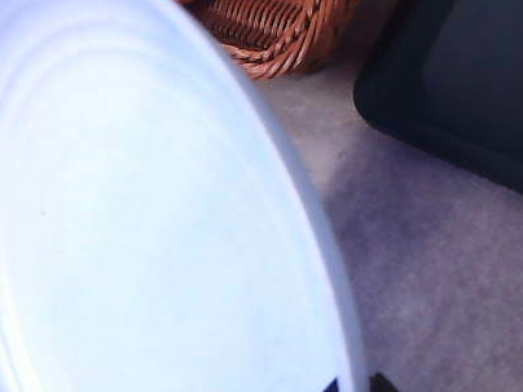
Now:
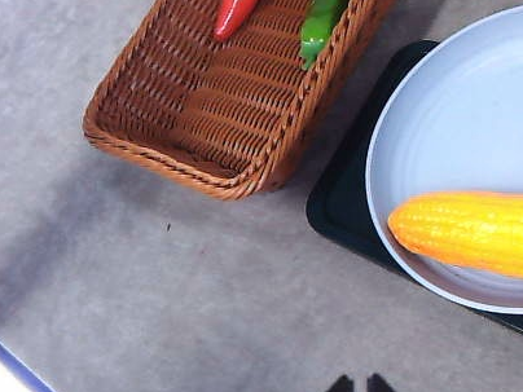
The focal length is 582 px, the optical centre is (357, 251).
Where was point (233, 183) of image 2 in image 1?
[266, 56]
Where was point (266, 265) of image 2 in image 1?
[305, 164]
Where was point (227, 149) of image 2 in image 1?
[252, 23]
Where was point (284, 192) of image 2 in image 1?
[323, 74]
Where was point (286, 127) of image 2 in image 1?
out of view
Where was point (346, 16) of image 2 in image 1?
out of view
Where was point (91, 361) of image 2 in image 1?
hidden
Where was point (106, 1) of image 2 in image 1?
out of view
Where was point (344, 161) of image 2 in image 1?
[399, 32]
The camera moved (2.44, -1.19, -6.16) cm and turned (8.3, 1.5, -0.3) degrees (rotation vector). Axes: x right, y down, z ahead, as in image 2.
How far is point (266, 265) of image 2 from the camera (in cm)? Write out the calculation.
Same point in image 1: (305, 164)
Lens distortion: small
Corrected for the turn = (305, 164) rotated by (-8.3, -1.5, 0.3) degrees = (290, 249)
Disparity in x = 290 - 266 = 24 px
Pixels from centre = 290 - 357 = -67 px
Depth = (focal length × move right - pixels from centre × move ahead) / disparity = (582 × 2.44 - (-67) × (-6.16)) / 24 = (1420.08 - 412.72) / 24 = 1007.36 / 24 = 42.0 cm
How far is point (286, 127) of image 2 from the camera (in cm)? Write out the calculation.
Same point in image 1: out of view, so can't triangulate
Depth by eye ≈ 37.1 cm
